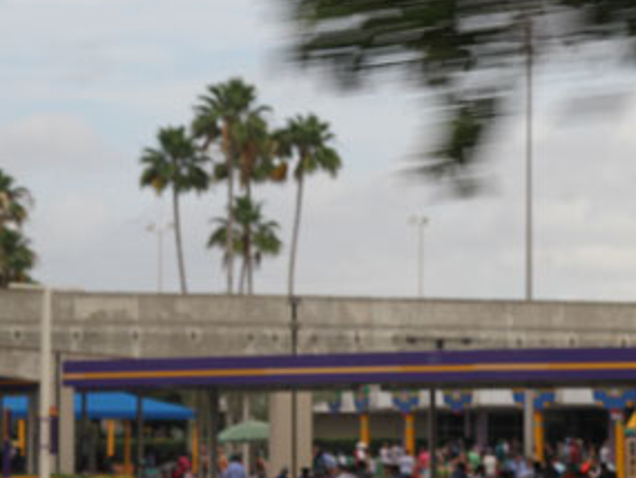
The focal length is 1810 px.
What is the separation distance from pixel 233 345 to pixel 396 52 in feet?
157

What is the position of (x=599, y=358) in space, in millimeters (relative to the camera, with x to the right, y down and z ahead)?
(4729, 2008, 30290)

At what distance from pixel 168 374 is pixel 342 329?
14.6 metres

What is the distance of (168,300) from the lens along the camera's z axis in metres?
51.3

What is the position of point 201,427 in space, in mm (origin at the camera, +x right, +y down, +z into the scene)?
(-2905, 4729, 45572)

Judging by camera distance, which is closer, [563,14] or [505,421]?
[563,14]

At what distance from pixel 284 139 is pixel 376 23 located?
60.0 metres

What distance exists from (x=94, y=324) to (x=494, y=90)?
48.2 metres

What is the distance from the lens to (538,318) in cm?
5228

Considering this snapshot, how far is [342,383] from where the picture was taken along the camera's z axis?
34.8 meters

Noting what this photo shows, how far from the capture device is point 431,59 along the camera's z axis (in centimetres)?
369

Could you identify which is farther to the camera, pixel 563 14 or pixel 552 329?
pixel 552 329

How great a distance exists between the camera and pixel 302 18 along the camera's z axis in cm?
369

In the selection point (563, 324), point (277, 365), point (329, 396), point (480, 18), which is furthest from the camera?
point (329, 396)

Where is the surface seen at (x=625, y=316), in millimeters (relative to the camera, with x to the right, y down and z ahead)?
(9065, 2265, 52992)

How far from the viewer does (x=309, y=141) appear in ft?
197

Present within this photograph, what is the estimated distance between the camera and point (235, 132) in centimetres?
6573

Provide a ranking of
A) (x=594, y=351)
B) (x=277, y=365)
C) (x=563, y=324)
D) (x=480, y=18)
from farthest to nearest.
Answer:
1. (x=563, y=324)
2. (x=277, y=365)
3. (x=594, y=351)
4. (x=480, y=18)

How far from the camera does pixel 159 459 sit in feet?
217

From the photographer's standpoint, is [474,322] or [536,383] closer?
[536,383]

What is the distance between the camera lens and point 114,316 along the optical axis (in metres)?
51.5

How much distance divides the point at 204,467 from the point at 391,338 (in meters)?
12.9

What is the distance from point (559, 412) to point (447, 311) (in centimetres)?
710
